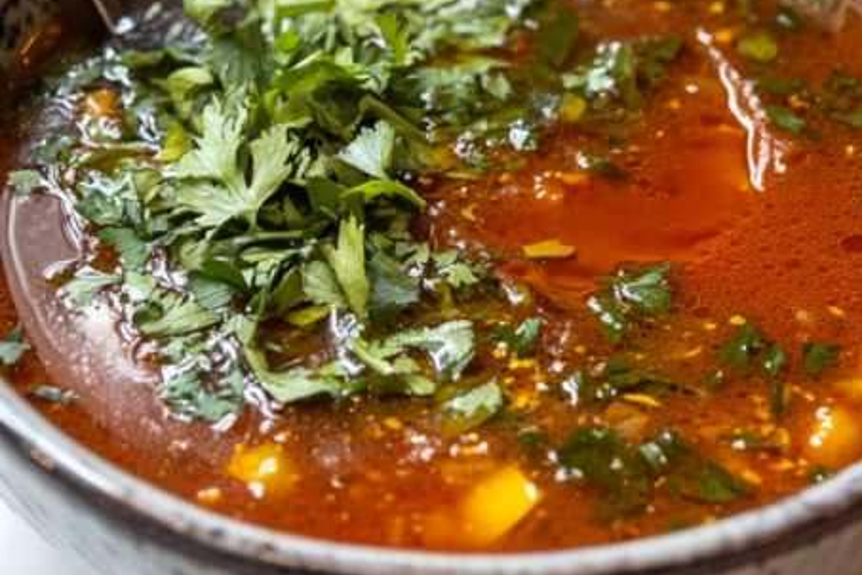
* **distance from point <42, 111> to the diced yellow vegetable seen at <497, 505>:** 117 mm.
* **the diced yellow vegetable seen at <497, 505> camera distance:** 292 mm.
* **excess range of point <101, 172> relative to point <710, 484>:** 50 mm.
